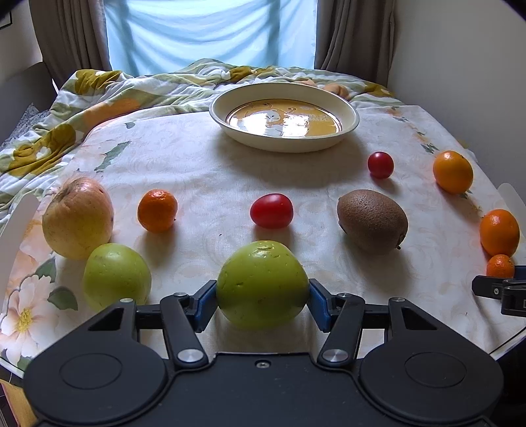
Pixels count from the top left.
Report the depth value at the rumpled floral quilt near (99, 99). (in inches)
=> approx. 28.5 inches
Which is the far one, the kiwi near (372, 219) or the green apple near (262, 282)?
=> the kiwi
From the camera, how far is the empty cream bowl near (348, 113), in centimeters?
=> approx. 29.7 centimeters
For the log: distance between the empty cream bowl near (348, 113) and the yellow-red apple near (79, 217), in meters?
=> approx. 0.333 meters
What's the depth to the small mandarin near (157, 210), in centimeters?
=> approx. 18.0 centimeters
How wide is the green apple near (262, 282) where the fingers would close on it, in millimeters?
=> approx. 49 millimeters
